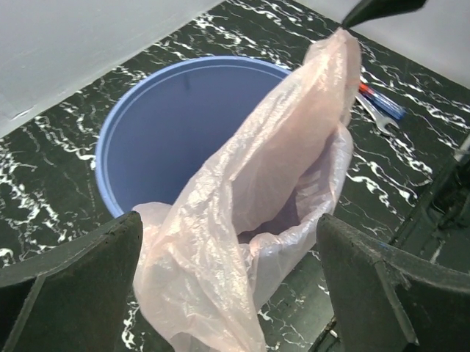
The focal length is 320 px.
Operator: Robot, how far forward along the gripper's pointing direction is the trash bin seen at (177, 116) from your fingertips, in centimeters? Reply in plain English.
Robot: For the fingertips to be even with the trash bin seen at (177, 116), the arm must advance 24.3 centimeters.
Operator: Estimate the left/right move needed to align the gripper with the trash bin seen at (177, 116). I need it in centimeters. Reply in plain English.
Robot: Compared with the fingertips, the trash bin seen at (177, 116) sits off to the side by 7.0 centimeters left.
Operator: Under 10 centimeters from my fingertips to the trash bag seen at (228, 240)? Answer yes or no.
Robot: Yes
